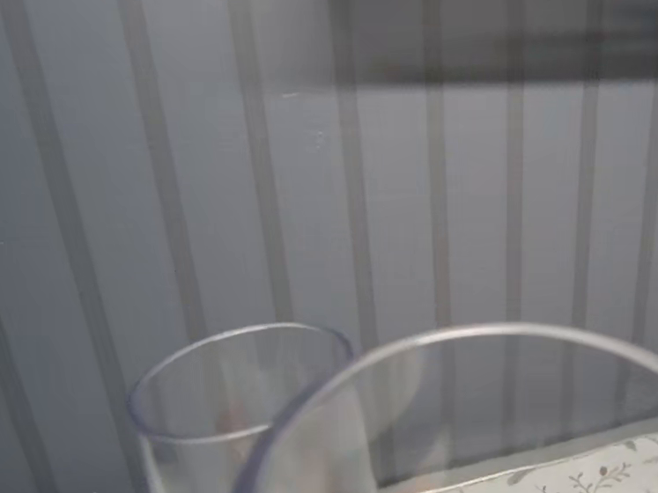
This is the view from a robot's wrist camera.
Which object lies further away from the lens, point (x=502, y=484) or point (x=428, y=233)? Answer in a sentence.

That's point (x=428, y=233).

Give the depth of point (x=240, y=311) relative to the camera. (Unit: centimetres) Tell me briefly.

About 44.2 cm.

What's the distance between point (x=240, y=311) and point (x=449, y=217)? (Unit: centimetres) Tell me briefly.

About 15.7 cm apart.

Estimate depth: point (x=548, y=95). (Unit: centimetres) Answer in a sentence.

Point (x=548, y=95) sits about 39.4 cm away.

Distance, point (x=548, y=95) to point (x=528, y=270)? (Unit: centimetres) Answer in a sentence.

I get 12.4 cm.

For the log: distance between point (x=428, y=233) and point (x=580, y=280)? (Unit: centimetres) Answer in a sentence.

It comes to 13.1 cm.

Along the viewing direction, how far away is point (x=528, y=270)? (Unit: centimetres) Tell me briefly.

About 43.5 cm.

